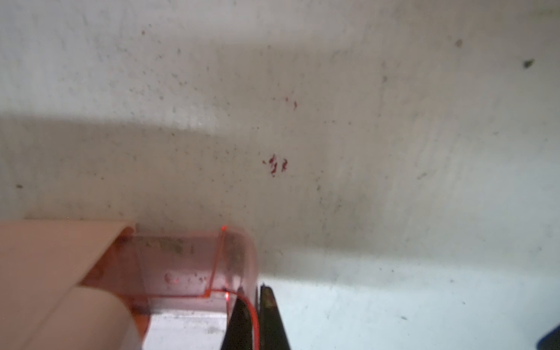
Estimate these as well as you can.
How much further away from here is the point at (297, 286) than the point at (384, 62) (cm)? 4 cm.
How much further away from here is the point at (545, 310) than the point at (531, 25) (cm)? 5 cm.
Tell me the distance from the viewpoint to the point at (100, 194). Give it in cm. 9 cm.
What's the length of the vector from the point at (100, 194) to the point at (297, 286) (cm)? 9 cm.
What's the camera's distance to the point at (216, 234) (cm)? 10 cm.
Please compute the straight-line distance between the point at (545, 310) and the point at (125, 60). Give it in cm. 20 cm.
